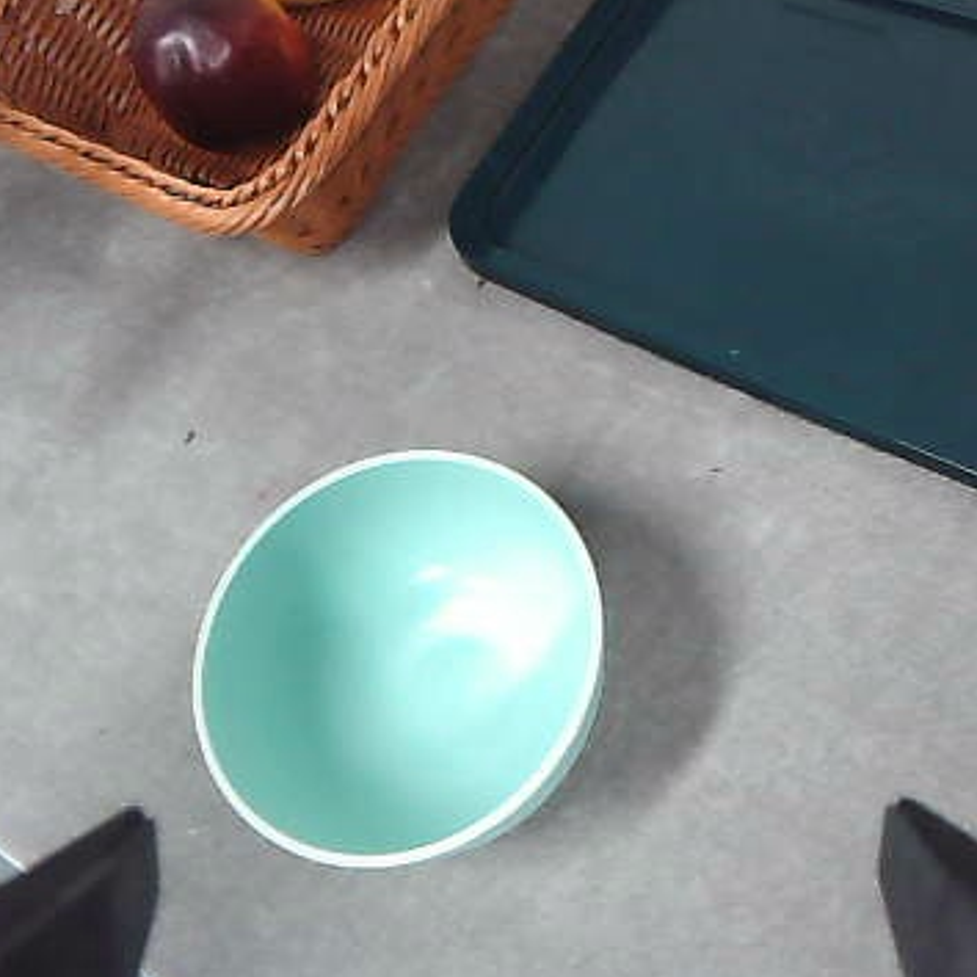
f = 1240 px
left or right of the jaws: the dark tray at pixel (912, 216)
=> Right, that's it.
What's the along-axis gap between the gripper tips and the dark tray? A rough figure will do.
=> 31 centimeters in the pointing direction.
